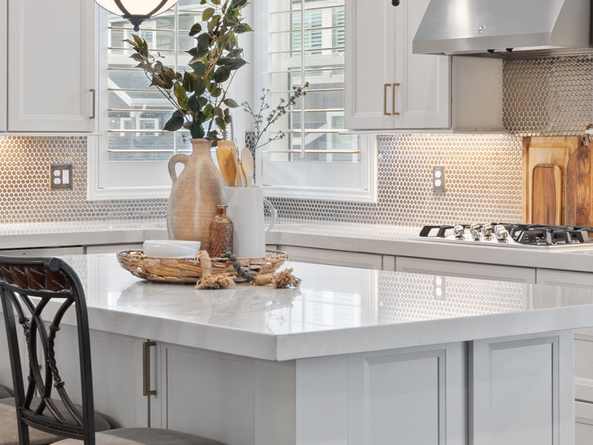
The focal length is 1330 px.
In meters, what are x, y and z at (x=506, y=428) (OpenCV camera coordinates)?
(0.49, 0.48, 3.18)

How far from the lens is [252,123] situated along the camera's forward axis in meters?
6.90

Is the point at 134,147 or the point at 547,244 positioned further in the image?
the point at 134,147

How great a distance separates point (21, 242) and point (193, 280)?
7.18 feet

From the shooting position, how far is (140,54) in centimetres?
352

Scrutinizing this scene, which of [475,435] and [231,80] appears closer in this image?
[475,435]

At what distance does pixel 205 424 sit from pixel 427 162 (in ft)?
10.5

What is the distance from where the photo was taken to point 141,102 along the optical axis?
6.56 m

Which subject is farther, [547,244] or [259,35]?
[259,35]

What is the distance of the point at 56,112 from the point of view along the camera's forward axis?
5984 mm

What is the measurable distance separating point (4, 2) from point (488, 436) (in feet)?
11.5

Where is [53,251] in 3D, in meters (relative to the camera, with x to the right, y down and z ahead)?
(-1.03, 0.12, 5.63)

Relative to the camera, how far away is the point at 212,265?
348 cm

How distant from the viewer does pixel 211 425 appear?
3.11 metres

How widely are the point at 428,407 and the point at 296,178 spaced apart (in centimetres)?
381

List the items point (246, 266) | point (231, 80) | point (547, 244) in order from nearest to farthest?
point (246, 266)
point (547, 244)
point (231, 80)

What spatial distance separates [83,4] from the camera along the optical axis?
6.00 metres

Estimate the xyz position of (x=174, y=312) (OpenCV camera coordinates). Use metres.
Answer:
(-0.27, 0.20, 2.90)

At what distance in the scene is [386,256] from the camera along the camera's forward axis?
17.6 feet

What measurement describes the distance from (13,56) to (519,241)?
7.81 feet

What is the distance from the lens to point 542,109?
18.2 ft

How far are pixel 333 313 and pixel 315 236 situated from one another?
9.26 ft

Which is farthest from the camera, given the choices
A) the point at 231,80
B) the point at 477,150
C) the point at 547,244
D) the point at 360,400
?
the point at 231,80
